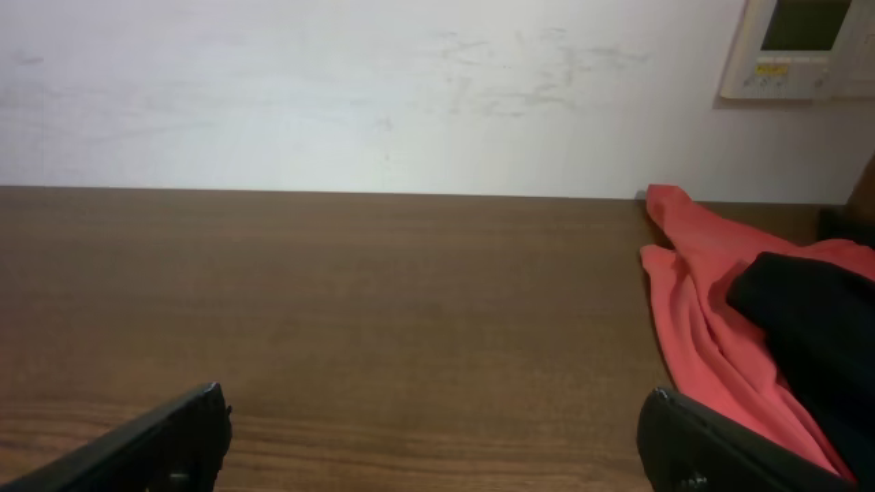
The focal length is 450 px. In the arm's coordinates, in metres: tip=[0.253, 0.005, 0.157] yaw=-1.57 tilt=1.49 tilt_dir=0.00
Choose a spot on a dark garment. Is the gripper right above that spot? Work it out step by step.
Dark garment: at (807, 299)
Where the gripper would land: below the image
Offset right in the image ≈ 0.283 m
Offset up in the image ≈ 0.209 m
Image right, in the arm's axes = (cos(yaw), sin(yaw)) = (cos(-1.57), sin(-1.57)) = (0.001, -1.000)
Image up, in the arm's axes = (-sin(yaw), cos(yaw)) = (1.000, 0.001)
Move = offset right · image right + offset up · image up = 0.283 · (0.001, -1.000) + 0.209 · (1.000, 0.001) = (0.209, -0.283) m
Target = tip + move = (0.253, 0.005) + (0.209, -0.283) = (0.462, -0.278) m
Length of the move = √(0.209² + (-0.283)²) = 0.352 m
Lined up (within 0.02 m)? 0.352 ≥ 0.02, so no
